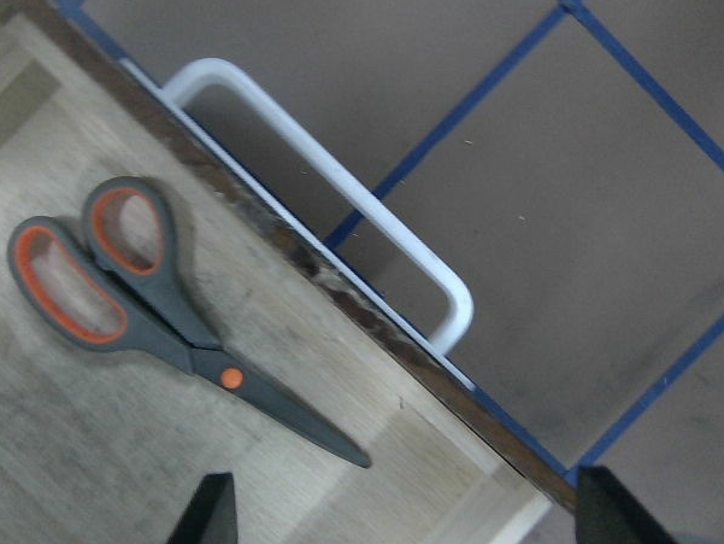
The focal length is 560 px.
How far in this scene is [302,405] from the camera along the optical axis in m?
0.272

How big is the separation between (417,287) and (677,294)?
18.3 centimetres

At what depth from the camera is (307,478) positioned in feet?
0.894

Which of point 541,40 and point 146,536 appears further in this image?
point 541,40

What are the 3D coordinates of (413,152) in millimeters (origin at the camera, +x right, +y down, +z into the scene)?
(35, -81, 383)

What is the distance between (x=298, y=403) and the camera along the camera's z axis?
0.272 meters

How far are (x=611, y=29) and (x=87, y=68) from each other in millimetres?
335

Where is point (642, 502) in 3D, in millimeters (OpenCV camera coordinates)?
(204, 167, 404)

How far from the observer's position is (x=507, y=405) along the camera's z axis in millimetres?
397

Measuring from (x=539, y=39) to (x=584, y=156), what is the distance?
85mm

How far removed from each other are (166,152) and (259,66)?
0.651ft

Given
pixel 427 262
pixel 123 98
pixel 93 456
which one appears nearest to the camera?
pixel 123 98

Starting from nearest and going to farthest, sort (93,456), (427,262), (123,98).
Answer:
1. (123,98)
2. (427,262)
3. (93,456)

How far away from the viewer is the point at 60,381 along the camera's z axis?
0.265 meters

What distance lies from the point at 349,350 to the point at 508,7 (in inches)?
10.27

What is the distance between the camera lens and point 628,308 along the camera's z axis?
393mm

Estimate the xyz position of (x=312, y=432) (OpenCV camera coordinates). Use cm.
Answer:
(-2.4, 7.7, 26.9)

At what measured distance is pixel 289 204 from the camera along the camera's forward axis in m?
0.385

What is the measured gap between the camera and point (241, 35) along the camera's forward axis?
1.235ft

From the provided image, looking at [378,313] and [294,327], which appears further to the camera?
[294,327]

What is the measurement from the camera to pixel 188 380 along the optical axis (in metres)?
0.269

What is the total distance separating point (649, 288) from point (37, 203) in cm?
38.0

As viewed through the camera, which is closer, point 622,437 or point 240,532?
point 240,532
